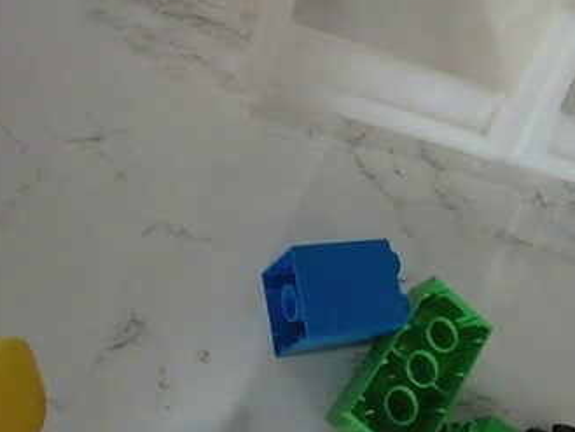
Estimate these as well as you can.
- With respect to the image's vertical axis, is the upturned green oblong brick near (415, 375) displaced down or up from the blue brick near (332, 294)?
= down
- I need to know whether the blue brick near (332, 294) is too wide for fingers that open to 8 centimetres. Is it?
= no
- Would moving the upturned green oblong brick near (415, 375) left or right bring it to the horizontal centre of the image?
= left
